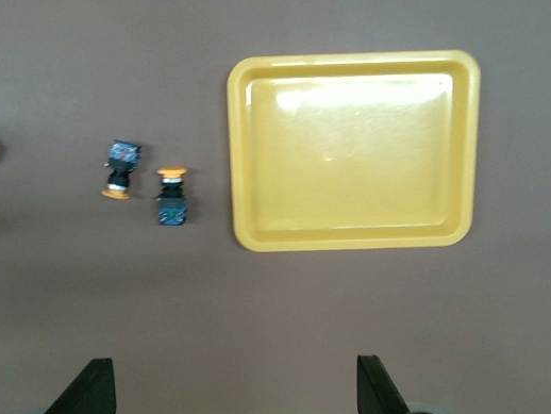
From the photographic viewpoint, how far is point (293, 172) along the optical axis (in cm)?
59.4

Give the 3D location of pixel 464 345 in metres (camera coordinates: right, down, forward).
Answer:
(0.293, 0.215, 0.642)

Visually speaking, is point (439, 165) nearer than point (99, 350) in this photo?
Yes

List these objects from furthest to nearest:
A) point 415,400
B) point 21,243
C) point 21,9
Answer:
point 415,400 > point 21,243 > point 21,9

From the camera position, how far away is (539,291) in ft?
2.057

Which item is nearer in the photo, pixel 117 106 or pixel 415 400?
pixel 117 106

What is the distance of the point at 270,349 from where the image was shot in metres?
0.641

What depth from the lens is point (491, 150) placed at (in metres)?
0.590

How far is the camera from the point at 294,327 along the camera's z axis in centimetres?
63.4

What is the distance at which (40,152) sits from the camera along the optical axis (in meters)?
0.587

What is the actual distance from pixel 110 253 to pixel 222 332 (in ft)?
0.691

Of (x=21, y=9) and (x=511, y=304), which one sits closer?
(x=21, y=9)

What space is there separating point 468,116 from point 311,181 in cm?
22.9

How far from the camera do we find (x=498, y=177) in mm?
597

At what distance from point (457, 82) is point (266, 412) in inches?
22.67

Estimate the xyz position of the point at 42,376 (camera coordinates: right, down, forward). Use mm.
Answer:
(-381, 276, 651)

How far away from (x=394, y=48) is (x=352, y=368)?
0.479 metres

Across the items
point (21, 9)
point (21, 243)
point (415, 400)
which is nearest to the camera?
point (21, 9)

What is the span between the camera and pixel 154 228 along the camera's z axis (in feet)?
1.995

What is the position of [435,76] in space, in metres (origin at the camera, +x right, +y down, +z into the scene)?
(0.220, -0.180, 0.572)

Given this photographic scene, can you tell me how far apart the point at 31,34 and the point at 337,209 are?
49.4 cm

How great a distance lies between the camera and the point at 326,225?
60.9 centimetres

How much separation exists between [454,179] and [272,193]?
0.258 meters
